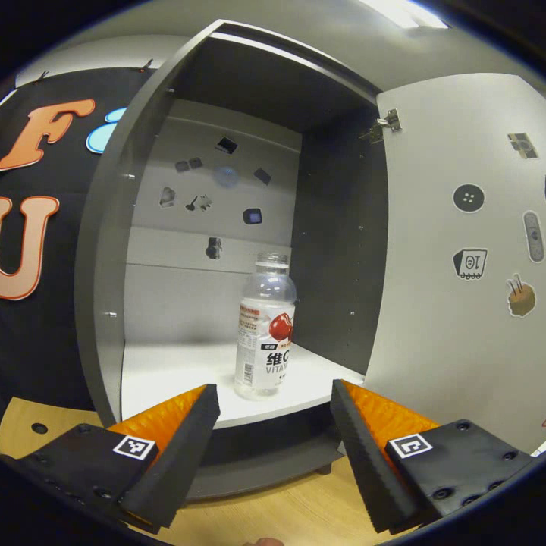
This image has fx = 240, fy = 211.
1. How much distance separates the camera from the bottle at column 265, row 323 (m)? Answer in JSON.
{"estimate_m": 0.236}
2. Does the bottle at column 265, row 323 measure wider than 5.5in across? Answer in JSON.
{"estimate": false}
